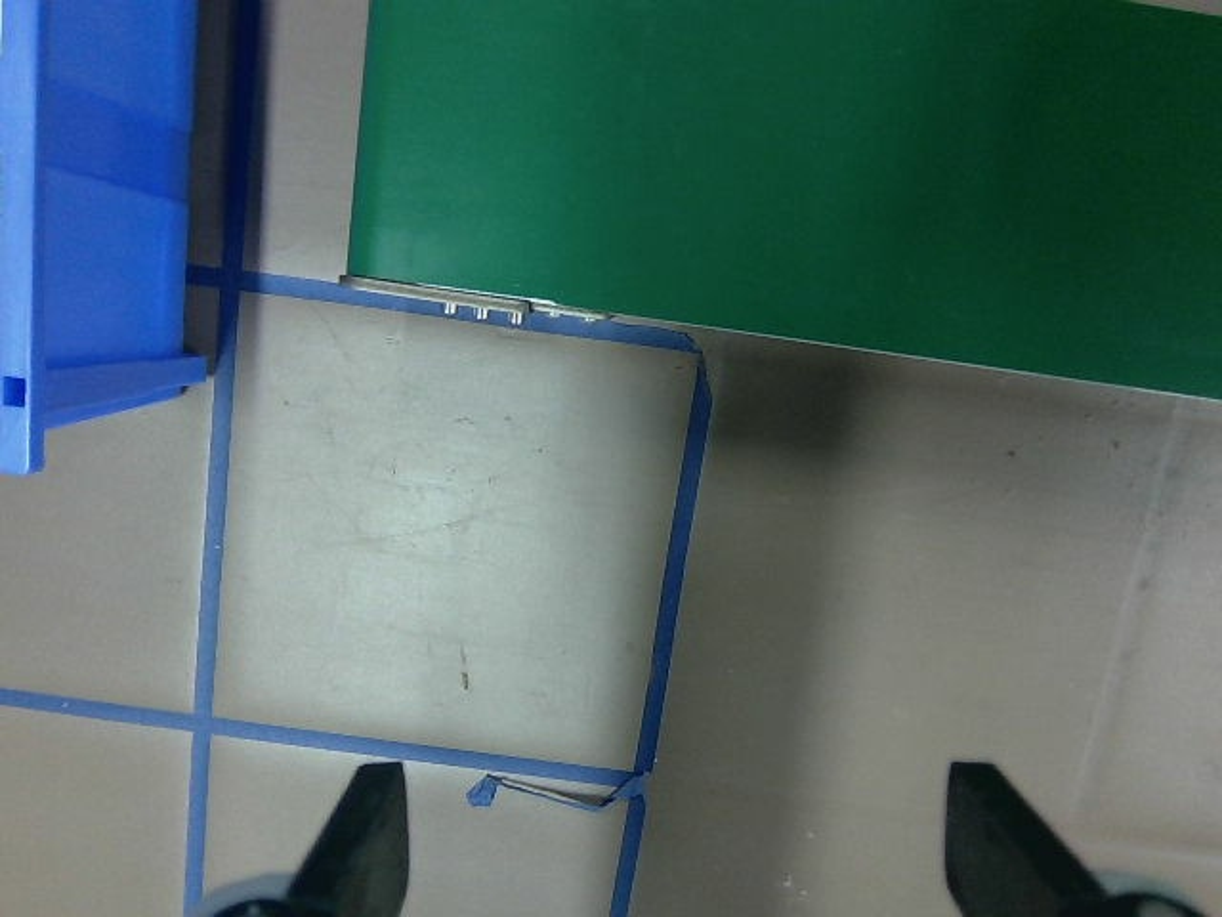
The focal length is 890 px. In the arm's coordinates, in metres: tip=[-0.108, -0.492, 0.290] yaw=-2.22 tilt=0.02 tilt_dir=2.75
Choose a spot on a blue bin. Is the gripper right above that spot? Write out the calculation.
Blue bin: pixel (96, 71)
Going straight down, the gripper lands at: (642, 498)
Gap right in the image: about -0.208 m
Gap up in the image: about 0.187 m
Image right, in the arm's axes = (cos(yaw), sin(yaw)) = (cos(-2.22), sin(-2.22)) = (-0.605, -0.797)
Image up, in the arm's axes = (-sin(yaw), cos(yaw)) = (0.797, -0.605)
Move = gap right * image right + gap up * image up = -0.208 * (-0.605, -0.797) + 0.187 * (0.797, -0.605) = (0.275, 0.053) m
New position = tip + move = (-0.108, -0.492) + (0.275, 0.053) = (0.167, -0.439) m
Distance to move = sqrt(0.275^2 + 0.053^2) = 0.280 m
Lined up (within 0.02 m)? 0.280 >= 0.02, so no
